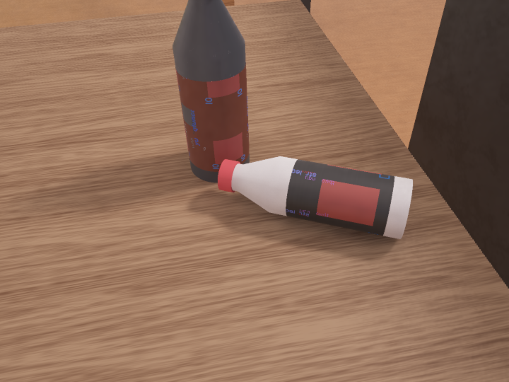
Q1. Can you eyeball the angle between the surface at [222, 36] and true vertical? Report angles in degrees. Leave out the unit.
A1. 26

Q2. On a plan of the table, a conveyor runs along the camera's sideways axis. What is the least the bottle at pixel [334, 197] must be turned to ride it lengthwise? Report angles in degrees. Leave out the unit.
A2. 17

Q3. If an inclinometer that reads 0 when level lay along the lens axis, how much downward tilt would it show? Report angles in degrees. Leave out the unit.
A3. 43

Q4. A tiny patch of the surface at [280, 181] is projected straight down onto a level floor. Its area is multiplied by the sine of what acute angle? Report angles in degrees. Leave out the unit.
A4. 50

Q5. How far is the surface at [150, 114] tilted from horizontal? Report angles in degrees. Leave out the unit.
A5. 0

